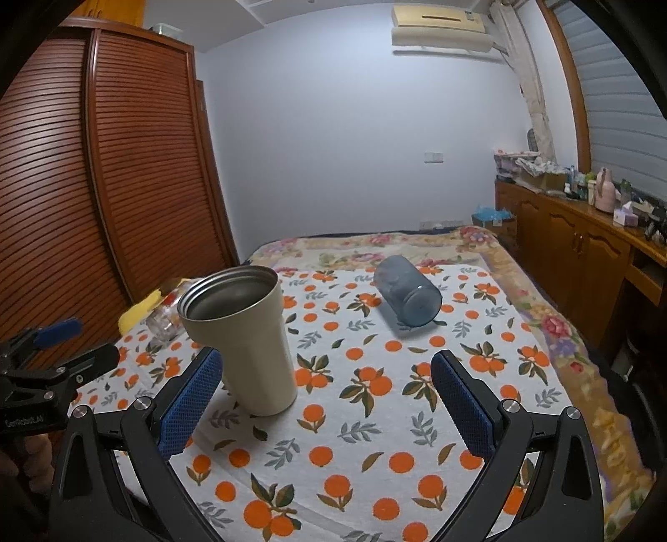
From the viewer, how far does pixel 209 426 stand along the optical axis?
0.22m

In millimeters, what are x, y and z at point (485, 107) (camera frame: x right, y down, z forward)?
(1398, -1484, 1559)

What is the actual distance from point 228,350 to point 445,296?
33.0cm

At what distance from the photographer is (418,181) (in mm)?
2014

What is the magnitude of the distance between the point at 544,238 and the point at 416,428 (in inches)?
66.76

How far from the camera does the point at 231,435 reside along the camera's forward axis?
0.685 ft

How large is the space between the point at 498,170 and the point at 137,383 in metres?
2.58

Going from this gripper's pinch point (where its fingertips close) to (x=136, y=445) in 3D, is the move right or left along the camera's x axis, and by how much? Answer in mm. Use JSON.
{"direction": "left", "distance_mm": 53}

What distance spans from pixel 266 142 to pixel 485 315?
2.27 meters

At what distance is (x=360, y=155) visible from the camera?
1997 mm

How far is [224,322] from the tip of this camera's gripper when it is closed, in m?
0.08

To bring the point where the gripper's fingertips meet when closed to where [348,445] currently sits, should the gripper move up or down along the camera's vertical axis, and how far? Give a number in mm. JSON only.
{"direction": "down", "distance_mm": 114}

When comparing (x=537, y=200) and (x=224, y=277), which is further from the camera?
(x=537, y=200)

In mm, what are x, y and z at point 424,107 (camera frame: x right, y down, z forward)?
(819, -1414, 1701)

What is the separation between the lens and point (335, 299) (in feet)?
1.37

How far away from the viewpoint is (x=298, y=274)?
1.713 feet

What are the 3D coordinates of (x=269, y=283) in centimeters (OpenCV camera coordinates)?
(-4.9, 0.6, 21.9)

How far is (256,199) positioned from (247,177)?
0.23 m

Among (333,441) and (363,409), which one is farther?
(363,409)

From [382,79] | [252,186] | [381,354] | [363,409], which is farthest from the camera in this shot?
[252,186]

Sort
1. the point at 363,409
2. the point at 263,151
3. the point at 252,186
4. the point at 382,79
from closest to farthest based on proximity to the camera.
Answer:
1. the point at 363,409
2. the point at 382,79
3. the point at 263,151
4. the point at 252,186

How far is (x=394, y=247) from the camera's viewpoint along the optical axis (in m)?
1.30

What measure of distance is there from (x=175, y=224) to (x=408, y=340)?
1.13 meters

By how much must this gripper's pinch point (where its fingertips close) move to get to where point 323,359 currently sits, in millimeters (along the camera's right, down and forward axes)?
(-5, 64, 170)

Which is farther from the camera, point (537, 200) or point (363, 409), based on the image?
point (537, 200)

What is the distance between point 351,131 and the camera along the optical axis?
1.91 meters

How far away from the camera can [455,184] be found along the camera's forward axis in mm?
1958
